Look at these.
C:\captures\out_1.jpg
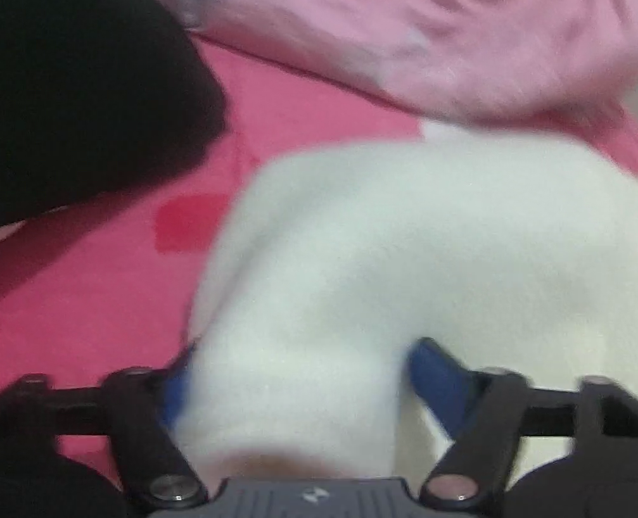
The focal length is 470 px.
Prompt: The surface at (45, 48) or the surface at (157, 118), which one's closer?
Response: the surface at (45, 48)

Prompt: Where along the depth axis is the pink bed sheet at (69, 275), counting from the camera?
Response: about 207 mm

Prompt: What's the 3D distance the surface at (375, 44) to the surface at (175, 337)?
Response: about 314 mm

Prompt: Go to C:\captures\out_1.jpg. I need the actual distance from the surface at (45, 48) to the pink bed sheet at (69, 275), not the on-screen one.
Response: about 112 mm

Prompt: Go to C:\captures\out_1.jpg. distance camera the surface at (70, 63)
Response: about 201 mm

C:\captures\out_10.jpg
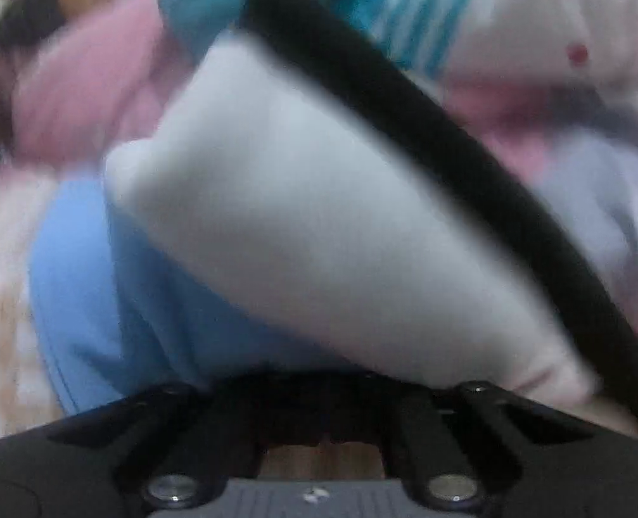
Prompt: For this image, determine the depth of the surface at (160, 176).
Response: about 73 mm

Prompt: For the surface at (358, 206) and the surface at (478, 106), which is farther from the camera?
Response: the surface at (478, 106)

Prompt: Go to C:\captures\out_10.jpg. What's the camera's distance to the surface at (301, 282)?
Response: about 84 mm

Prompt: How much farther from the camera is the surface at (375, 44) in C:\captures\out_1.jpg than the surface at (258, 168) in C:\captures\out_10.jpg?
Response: 314 mm

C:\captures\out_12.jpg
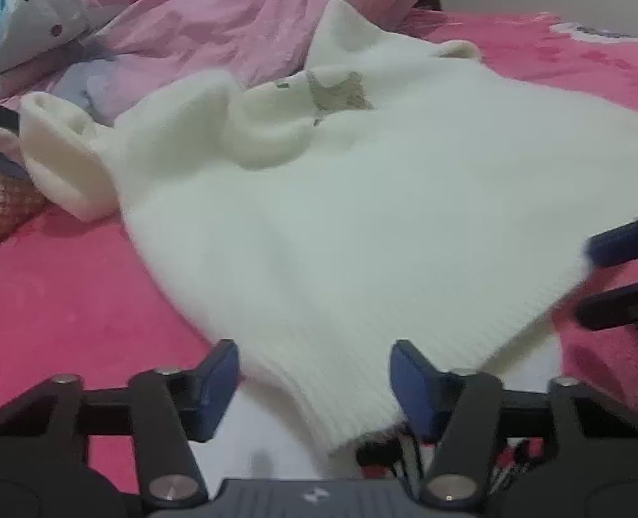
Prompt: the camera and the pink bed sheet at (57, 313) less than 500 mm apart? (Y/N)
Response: Y

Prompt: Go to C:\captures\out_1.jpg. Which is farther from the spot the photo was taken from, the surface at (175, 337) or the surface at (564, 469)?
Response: the surface at (175, 337)

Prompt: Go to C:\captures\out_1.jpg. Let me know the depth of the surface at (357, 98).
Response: about 400 mm

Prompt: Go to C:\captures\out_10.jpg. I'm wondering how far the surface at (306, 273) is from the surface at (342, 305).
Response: about 9 mm

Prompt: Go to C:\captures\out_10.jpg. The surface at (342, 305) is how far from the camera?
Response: about 86 mm

